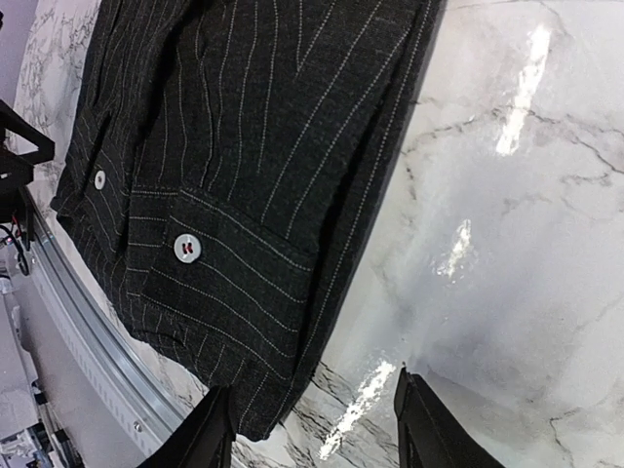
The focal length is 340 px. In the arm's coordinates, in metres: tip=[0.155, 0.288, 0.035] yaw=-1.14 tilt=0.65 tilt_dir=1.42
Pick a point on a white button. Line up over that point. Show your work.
White button: at (187, 246)
Where the gripper would land: (345, 366)
Offset right in the picture ≈ -0.061 m
Offset up in the picture ≈ 0.042 m
Picture right, in the arm's axes = (cos(yaw), sin(yaw)) = (cos(-1.14), sin(-1.14)) = (0.418, -0.909)
Picture up, in the arm's axes = (-sin(yaw), cos(yaw)) = (0.909, 0.418)
Move = offset right × picture right + offset up × picture up = -0.061 × (0.418, -0.909) + 0.042 × (0.909, 0.418) = (0.013, 0.073) m
Goal = tip + move = (0.155, 0.288) + (0.013, 0.073) = (0.168, 0.361) m
Distance to move = √(0.013² + 0.073²) = 0.074 m
Already lined up (within 0.02 m)? 0.074 ≥ 0.02, so no
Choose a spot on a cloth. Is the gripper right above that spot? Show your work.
Cloth: at (239, 122)
Where the gripper would land: (345, 366)
Offset right in the picture ≈ -0.035 m
Offset up in the picture ≈ 0.087 m
Picture right, in the arm's axes = (cos(yaw), sin(yaw)) = (cos(-1.14), sin(-1.14)) = (0.418, -0.909)
Picture up, in the arm's axes = (-sin(yaw), cos(yaw)) = (0.909, 0.418)
Move = offset right × picture right + offset up × picture up = -0.035 × (0.418, -0.909) + 0.087 × (0.909, 0.418) = (0.064, 0.068) m
Goal = tip + move = (0.155, 0.288) + (0.064, 0.068) = (0.219, 0.356) m
Distance to move = √(0.064² + 0.068²) = 0.093 m
Lined up (within 0.02 m)? 0.093 ≥ 0.02, so no
